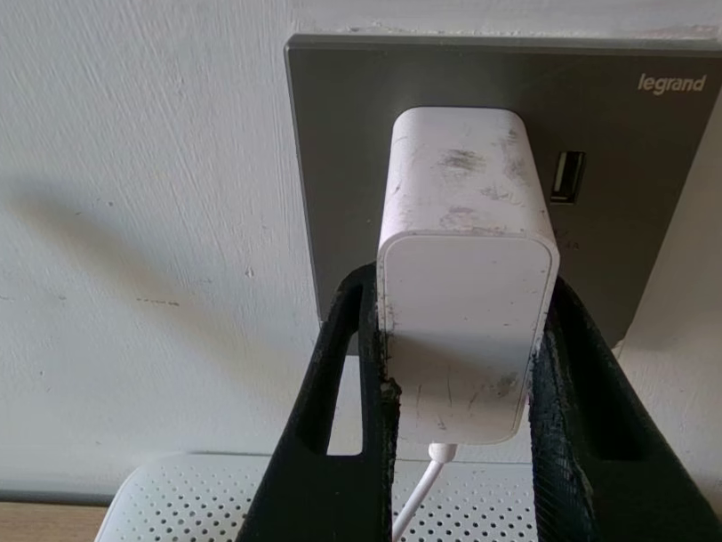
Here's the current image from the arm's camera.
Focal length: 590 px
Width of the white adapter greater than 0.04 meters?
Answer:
No
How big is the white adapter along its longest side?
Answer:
0.068 meters
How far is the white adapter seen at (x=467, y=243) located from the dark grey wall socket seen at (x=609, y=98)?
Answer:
0.048 meters
